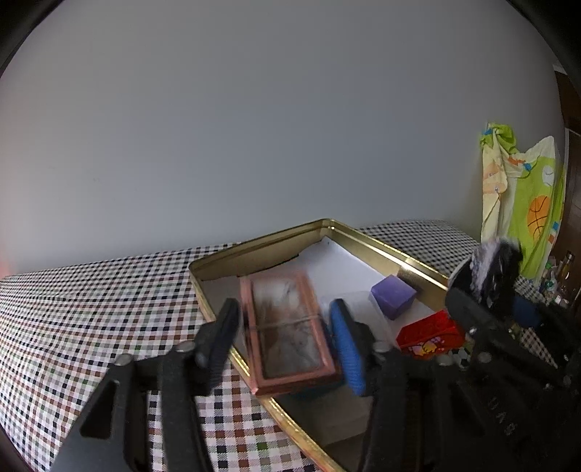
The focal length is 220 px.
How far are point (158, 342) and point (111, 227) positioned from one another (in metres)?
0.23

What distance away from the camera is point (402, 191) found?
39.0cm

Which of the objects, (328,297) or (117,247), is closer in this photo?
(328,297)

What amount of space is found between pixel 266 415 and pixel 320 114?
363mm

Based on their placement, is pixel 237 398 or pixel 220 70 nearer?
pixel 237 398

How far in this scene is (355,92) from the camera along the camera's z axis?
275 mm

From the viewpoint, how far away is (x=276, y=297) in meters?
0.12

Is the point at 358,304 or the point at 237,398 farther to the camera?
the point at 358,304

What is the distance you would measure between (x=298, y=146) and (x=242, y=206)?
4.89 inches

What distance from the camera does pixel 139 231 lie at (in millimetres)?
301

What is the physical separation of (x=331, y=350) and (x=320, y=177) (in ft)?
0.94

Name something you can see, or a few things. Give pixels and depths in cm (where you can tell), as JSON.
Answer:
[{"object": "purple cube", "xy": [392, 300], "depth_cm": 20.0}, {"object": "gold metal tray", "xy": [381, 247], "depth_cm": 25.0}, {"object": "pink-framed flat case", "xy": [287, 327], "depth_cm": 11.1}, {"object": "red box", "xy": [429, 334]}]

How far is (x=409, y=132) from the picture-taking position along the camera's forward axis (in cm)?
32.9

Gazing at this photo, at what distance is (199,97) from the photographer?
0.23 metres

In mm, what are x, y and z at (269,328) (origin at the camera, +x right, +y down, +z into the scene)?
(-8, 42, 110)

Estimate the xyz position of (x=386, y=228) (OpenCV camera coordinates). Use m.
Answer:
(0.193, -0.036, 0.390)

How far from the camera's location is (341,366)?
90 millimetres

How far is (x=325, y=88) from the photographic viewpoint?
265 mm
